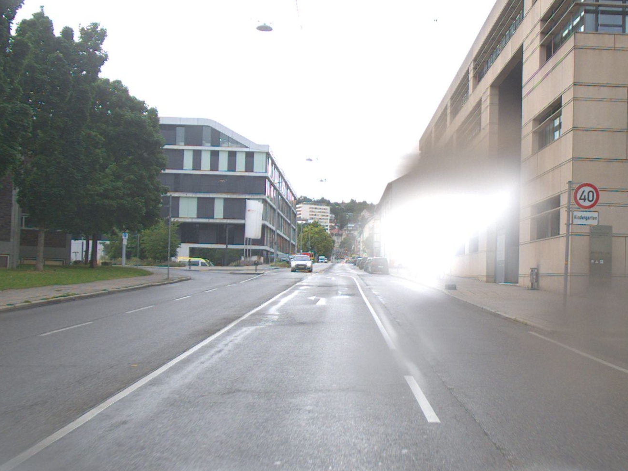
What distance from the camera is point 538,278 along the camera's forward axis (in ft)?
121

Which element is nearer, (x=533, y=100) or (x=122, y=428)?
(x=122, y=428)

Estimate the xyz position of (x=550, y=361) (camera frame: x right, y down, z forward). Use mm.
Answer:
(3640, 1851, 11672)

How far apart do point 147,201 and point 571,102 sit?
101ft

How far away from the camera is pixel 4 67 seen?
3426cm

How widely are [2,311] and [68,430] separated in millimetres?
15515

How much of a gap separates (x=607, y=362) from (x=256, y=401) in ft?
20.9

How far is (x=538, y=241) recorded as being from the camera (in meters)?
37.3

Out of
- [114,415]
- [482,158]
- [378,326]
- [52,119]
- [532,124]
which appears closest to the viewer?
[114,415]

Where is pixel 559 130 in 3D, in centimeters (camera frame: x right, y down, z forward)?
(1159, -474, 3594)

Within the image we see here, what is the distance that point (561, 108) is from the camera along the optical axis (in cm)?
3372

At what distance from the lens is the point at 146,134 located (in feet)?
172

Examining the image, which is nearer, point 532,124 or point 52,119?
point 532,124

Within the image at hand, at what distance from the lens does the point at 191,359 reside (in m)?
11.2

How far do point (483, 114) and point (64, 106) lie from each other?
27.5 metres

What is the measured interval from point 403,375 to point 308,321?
796cm

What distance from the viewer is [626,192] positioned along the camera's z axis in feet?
104

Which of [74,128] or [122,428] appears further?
[74,128]

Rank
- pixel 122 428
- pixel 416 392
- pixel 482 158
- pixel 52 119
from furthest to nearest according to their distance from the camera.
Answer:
pixel 482 158 → pixel 52 119 → pixel 416 392 → pixel 122 428

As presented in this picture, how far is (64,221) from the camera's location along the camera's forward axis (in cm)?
5028

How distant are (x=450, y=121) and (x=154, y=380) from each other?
64492mm

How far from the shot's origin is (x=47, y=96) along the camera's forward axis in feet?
139

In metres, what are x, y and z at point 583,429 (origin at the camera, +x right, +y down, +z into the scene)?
(2.48, 1.70, 6.95)
